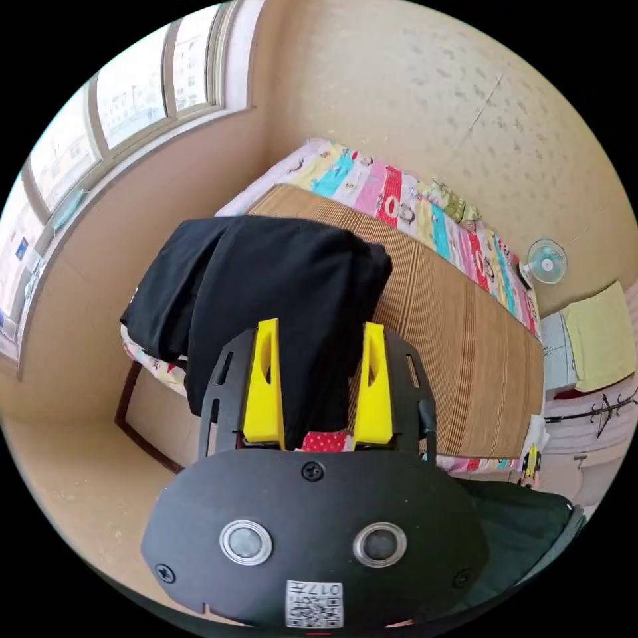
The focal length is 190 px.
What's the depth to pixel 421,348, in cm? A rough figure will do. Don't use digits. sixty-one centimetres
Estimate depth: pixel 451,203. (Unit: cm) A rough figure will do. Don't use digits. ninety-eight centimetres
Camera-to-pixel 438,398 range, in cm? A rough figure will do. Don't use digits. fifty-five centimetres
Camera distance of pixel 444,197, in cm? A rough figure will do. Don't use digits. ninety-eight centimetres
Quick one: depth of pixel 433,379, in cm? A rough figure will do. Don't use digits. fifty-eight centimetres
